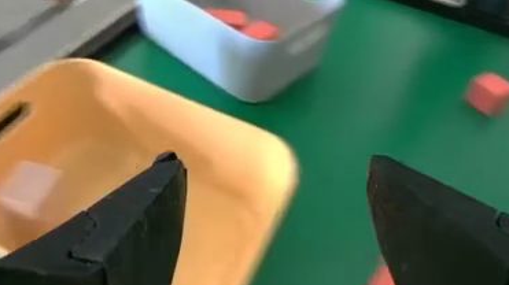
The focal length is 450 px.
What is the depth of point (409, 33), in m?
0.56
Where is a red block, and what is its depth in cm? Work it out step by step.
Location: (491, 91)
Opposite edges: (472, 82), (505, 104)
Span in pixels = sqrt((505 - 472)^2 + (104 - 82)^2) = 40 px
Actual span: about 3.8 cm
Distance = focal length * actual span / span in pixels = 450 * 3.8 / 40 = 42.8 cm
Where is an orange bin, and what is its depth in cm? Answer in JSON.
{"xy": [80, 125], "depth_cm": 36.4}
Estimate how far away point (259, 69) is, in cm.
40.7
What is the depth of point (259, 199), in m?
0.32
